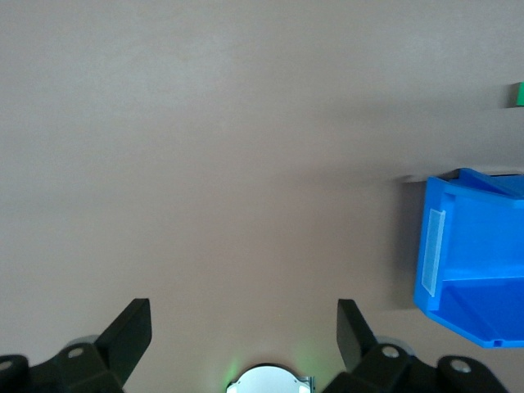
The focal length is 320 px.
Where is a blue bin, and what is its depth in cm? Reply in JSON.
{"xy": [470, 270], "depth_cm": 59.3}
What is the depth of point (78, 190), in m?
0.574
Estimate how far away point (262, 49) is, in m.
0.486
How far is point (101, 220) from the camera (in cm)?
59.2
